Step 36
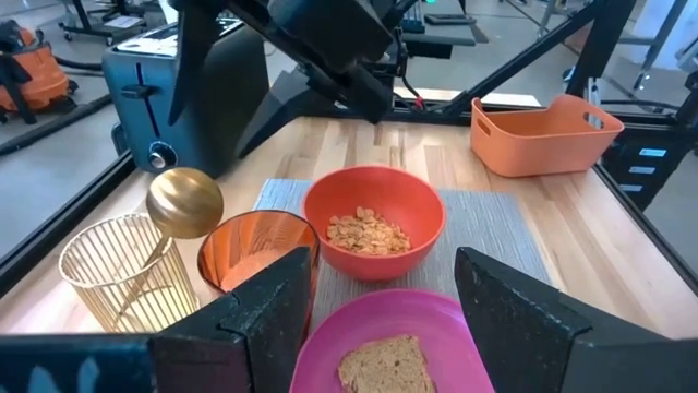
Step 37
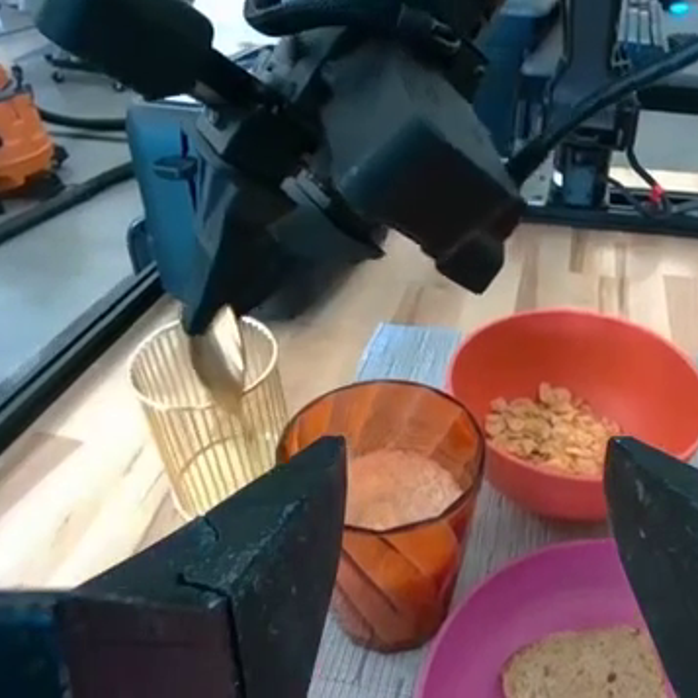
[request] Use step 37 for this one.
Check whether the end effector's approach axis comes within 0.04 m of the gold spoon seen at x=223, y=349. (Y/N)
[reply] N.
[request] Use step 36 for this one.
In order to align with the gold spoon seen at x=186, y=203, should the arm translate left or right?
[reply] left
